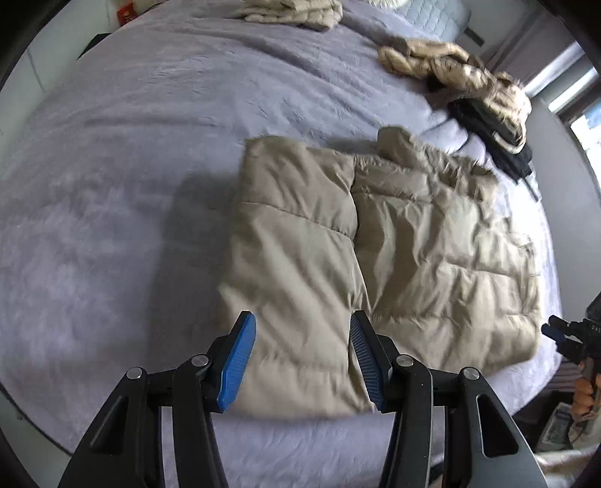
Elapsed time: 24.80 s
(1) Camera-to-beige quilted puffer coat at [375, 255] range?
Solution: ~0.228 m.
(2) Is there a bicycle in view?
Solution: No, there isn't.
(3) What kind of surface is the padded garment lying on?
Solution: A bed with a greyish-purple cover.
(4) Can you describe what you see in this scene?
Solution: A beige padded garment is spread out on a greyish-purple bed cover, with your black, blue-tipped gripper fingers in front of it. Farther back are some beige and black fabric items and a folded cream-coloured cloth. At the right edge, a hand is partly visible near another black device with a blue tip.
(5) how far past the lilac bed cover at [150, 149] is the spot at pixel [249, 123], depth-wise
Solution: ~0.047 m.
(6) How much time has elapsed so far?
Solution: The elapsed time is 24.80 s.
